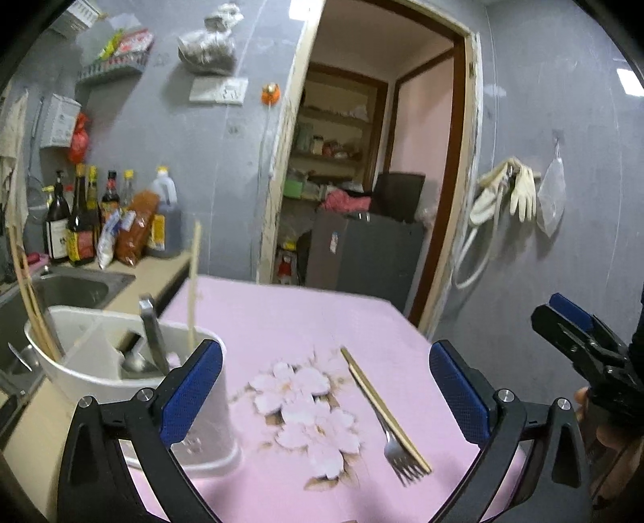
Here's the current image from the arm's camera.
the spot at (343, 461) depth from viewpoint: 18.7 centimeters
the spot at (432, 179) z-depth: 123.5 centimeters
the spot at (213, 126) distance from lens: 57.9 centimeters
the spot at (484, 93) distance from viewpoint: 68.5 centimeters
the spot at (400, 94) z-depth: 157.0 centimeters
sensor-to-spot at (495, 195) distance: 71.0 centimeters
